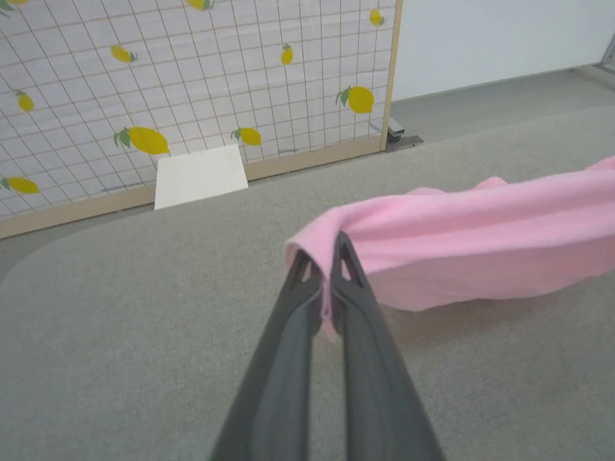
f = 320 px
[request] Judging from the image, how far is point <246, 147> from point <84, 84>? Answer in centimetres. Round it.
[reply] Roughly 38 centimetres.
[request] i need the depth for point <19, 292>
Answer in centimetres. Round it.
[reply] Roughly 35 centimetres.
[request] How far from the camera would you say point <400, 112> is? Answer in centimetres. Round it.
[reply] Roughly 109 centimetres.
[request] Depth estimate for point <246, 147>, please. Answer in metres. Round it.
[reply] Roughly 0.87 metres.
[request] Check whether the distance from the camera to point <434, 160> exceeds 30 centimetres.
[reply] Yes.
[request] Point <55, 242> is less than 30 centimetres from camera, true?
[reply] No.
